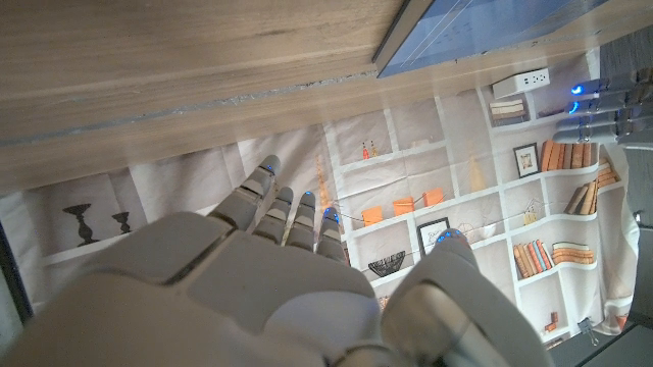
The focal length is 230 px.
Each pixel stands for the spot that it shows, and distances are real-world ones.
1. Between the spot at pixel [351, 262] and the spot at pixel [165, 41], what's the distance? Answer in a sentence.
The direct distance between the spot at pixel [351, 262] and the spot at pixel [165, 41] works out to 54.0 cm.
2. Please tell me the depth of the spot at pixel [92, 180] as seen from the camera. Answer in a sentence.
The z-distance from the camera to the spot at pixel [92, 180] is 47.3 cm.
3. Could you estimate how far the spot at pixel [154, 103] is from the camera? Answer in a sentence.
The distance between the lens and the spot at pixel [154, 103] is 24.2 cm.
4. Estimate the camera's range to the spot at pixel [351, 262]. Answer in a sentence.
The scene depth at the spot at pixel [351, 262] is 59.5 cm.
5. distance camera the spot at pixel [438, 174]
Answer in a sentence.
The image puts the spot at pixel [438, 174] at a depth of 65.4 cm.
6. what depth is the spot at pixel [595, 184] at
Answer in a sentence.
The range from the camera to the spot at pixel [595, 184] is 67.4 cm.
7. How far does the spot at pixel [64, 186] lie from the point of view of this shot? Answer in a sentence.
From where the picture was taken, the spot at pixel [64, 186] is about 46.2 cm away.
